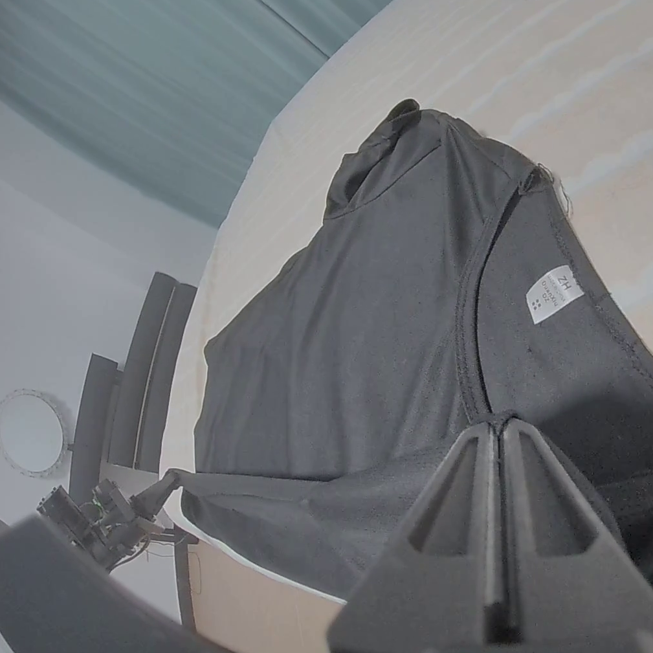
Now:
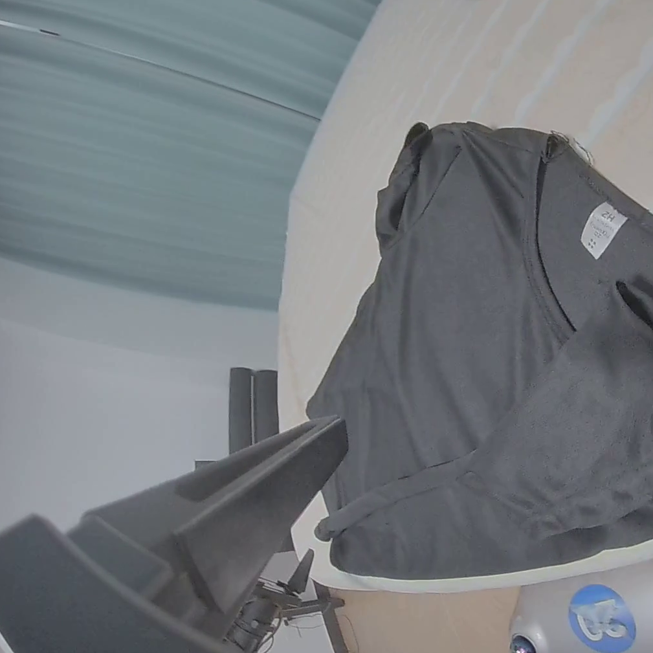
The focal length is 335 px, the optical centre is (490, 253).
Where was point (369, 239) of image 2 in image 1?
[320, 199]
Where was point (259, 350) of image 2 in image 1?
[189, 264]
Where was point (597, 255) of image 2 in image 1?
[536, 320]
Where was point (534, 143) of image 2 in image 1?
[516, 169]
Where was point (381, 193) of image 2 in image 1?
[347, 157]
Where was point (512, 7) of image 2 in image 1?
[553, 18]
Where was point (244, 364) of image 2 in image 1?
[171, 272]
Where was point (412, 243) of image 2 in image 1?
[358, 223]
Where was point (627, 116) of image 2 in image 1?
[626, 180]
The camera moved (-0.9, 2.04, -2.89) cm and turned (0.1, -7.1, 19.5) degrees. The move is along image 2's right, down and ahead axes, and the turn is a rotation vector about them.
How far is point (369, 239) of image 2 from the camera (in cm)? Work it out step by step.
In image 1: (320, 199)
Lens distortion: too large to triangulate
Estimated depth ~ 46.8 cm
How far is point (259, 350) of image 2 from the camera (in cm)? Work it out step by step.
In image 1: (189, 264)
Lens distortion: too large to triangulate
Estimated depth ~ 211.8 cm
